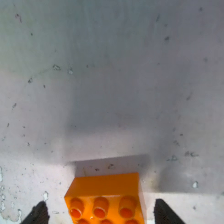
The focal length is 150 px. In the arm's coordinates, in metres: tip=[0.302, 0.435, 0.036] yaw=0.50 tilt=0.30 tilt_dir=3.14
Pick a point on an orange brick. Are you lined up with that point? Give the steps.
Orange brick: pixel (106, 214)
Spot straight below the gripper: (98, 206)
Gap right in the image ~ 0.006 m
Gap up in the image ~ 0.003 m
Image right, in the arm's axes = (cos(yaw), sin(yaw)) = (cos(0.50), sin(0.50)) = (0.878, 0.479)
Image up, in the arm's axes = (-sin(yaw), cos(yaw)) = (-0.479, 0.878)
Move = gap right * image right + gap up * image up = 0.006 * (0.878, 0.479) + 0.003 * (-0.479, 0.878) = (0.004, 0.006) m
Goal = tip + move = (0.302, 0.435) + (0.004, 0.006) = (0.306, 0.441) m
Length of the move = sqrt(0.004**2 + 0.006**2) = 0.007 m
Lined up (within 0.02 m)? 0.007 < 0.02, so yes
